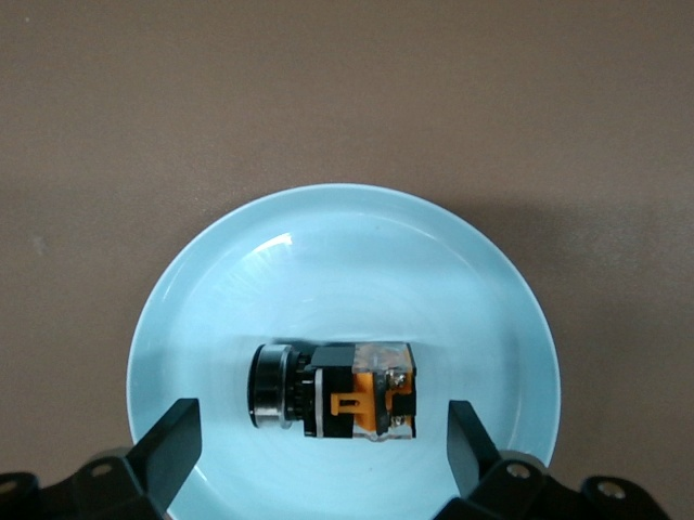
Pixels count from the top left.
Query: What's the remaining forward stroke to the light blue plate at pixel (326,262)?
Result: 28 mm
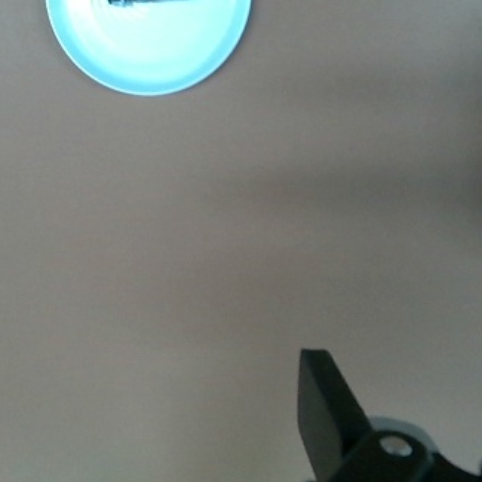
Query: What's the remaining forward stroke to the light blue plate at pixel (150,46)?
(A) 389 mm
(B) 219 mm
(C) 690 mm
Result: (A)
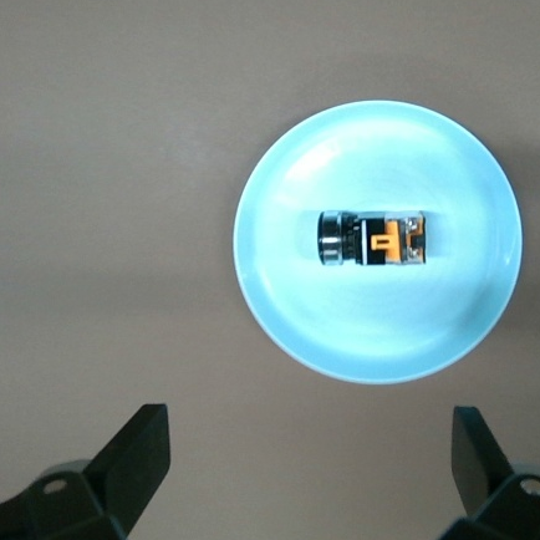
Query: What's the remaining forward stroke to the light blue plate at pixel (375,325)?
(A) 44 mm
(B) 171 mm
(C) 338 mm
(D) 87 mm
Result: (B)
